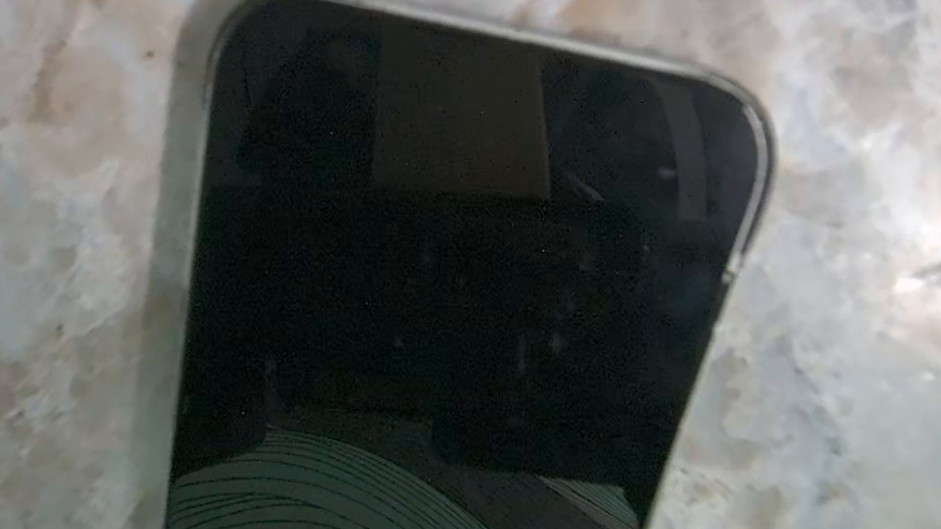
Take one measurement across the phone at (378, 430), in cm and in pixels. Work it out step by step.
Real size ≈ 7.0 cm
Edge pixels: (178, 408), (665, 462)
Size in the image = √((665 − 178)² + (462 − 408)²) = 490 px
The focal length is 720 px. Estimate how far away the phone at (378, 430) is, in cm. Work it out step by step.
Distance from the camera = focal length × real size / size in the image = 720 × 7.0 / 490 = 10.3 cm
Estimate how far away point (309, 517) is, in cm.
11.2
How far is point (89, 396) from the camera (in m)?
0.119
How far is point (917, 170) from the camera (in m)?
0.091
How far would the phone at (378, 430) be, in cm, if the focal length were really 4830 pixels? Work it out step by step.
Distance from the camera = focal length × real size / size in the image = 4830 × 7.0 / 490 = 69.0 cm
